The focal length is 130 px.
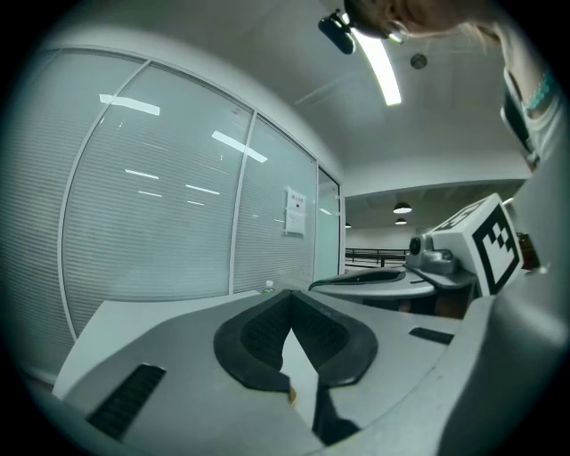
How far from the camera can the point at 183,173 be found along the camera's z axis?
694 mm

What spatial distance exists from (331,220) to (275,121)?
1.684m

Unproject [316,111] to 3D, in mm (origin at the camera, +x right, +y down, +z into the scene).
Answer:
(517, -2070, 1928)

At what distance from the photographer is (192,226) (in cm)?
74.1

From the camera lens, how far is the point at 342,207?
2567 millimetres

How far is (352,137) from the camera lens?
8.359 ft

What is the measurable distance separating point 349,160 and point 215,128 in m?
2.721

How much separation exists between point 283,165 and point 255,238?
846mm

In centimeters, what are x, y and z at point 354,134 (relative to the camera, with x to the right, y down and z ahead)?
(147.1, -207.5, 244.1)

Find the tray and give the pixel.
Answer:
[291,396]

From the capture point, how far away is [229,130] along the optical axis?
0.914 metres

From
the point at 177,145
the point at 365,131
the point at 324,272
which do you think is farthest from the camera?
the point at 365,131

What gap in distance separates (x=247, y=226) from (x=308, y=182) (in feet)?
3.513

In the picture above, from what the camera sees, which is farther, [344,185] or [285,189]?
[344,185]

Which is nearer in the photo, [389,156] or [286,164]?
[286,164]

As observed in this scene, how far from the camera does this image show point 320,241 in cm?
187.9

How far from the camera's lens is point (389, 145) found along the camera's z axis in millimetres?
1992

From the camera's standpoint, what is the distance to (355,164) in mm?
2512
